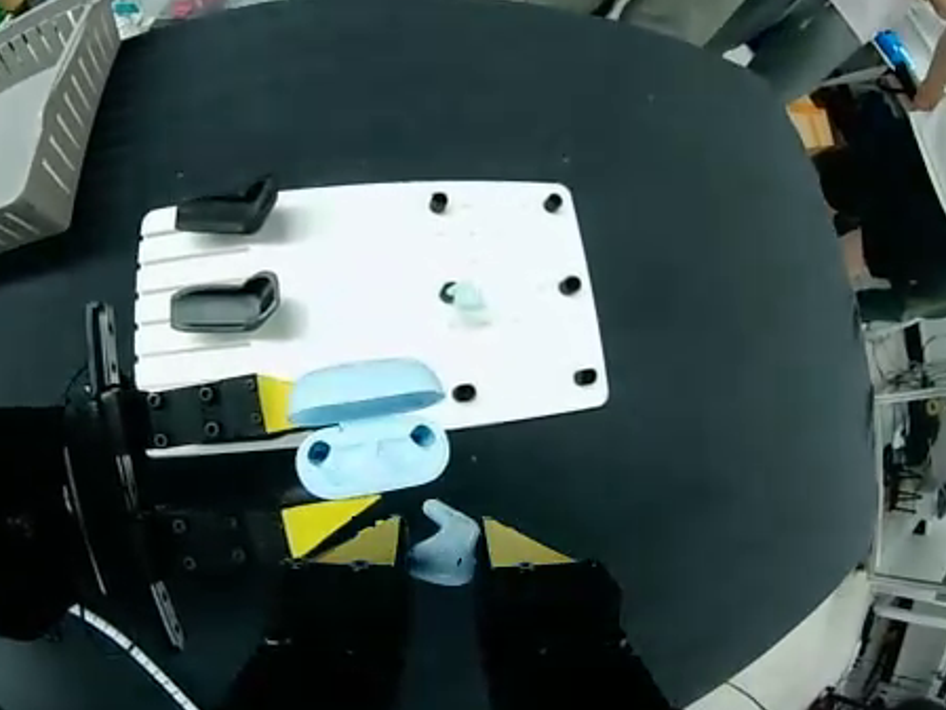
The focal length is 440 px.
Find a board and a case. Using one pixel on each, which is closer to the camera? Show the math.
Board: pixel (376, 258), depth ~ 26.4 cm
Case: pixel (369, 428), depth ~ 13.9 cm
Comparison: 13.9 < 26.4
Closer: case
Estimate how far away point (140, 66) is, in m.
0.26
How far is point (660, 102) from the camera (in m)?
0.35
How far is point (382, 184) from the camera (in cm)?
28.2
